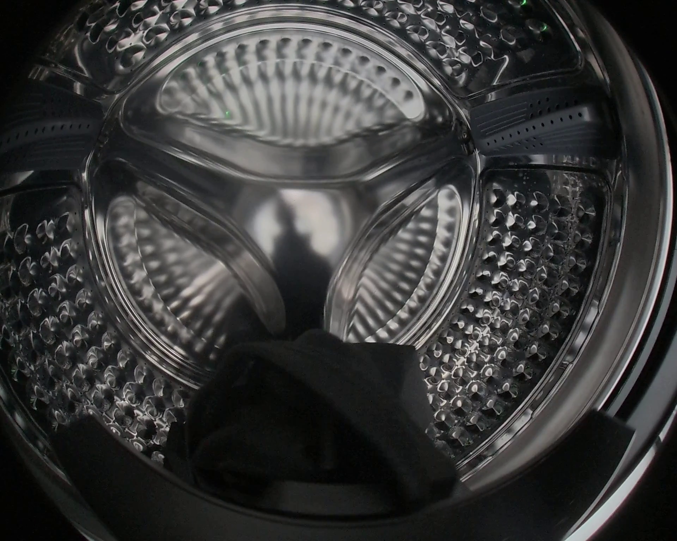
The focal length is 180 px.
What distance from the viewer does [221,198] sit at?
12.8cm

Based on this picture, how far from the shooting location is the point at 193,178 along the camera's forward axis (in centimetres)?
11.7

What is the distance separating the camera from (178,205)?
4.68 inches
